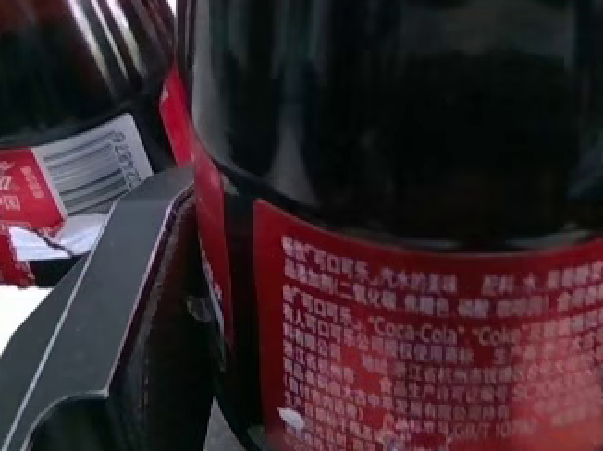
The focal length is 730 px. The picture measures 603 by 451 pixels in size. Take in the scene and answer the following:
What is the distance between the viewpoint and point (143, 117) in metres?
0.119

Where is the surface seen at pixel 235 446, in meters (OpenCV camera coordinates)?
(-0.007, 0.023, 0.079)

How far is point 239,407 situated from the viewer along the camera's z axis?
0.244ft

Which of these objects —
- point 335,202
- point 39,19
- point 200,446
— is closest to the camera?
point 335,202

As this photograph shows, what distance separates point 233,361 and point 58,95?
60 mm

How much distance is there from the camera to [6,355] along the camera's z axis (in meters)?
0.063

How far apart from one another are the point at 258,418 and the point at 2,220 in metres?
0.066

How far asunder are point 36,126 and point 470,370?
0.080m

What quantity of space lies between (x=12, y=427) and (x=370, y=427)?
2.9 centimetres

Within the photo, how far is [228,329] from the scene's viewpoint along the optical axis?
7.0 centimetres

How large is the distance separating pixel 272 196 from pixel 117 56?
67mm

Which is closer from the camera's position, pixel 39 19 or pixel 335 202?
pixel 335 202

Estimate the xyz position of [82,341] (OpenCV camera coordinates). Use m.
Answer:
(-0.018, 0.010, 0.063)

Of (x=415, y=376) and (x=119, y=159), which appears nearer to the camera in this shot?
(x=415, y=376)

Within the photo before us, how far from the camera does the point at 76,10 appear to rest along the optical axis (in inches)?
4.29

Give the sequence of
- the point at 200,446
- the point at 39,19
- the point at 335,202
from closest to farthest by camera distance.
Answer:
the point at 335,202 < the point at 200,446 < the point at 39,19

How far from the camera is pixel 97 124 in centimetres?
11.4

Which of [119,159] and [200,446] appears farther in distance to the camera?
[119,159]

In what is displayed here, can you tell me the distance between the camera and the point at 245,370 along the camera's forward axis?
7.0 centimetres

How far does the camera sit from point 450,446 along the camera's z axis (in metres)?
0.064

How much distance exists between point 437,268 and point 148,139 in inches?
3.02

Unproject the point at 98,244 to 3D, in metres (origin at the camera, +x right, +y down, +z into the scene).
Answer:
(-0.020, 0.002, 0.073)

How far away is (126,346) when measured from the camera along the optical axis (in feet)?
0.206
